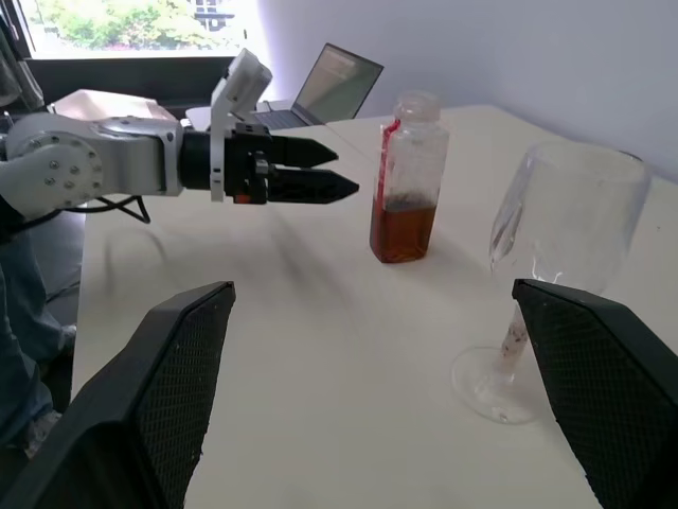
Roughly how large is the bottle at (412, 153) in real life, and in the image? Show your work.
True size ≈ 15.3 cm
Endpoints: (398, 262), (421, 93)
Size in pixels = sqrt((421 - 398)^2 + (262 - 93)^2) = 171 px
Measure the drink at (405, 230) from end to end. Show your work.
True size ≈ 5.7 cm
Endpoints: (370, 227), (431, 233)
Size in pixels = sqrt((431 - 370)^2 + (233 - 227)^2) = 61 px
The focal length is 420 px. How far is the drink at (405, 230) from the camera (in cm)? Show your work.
Distance from the camera = focal length * true size / size in pixels = 420 * 5.7 / 61 = 39.2 cm
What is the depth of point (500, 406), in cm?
27.9
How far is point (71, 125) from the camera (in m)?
0.29
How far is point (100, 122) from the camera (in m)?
0.31
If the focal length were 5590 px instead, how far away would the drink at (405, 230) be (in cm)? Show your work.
Distance from the camera = focal length * true size / size in pixels = 5590 * 5.7 / 61 = 522.3 cm
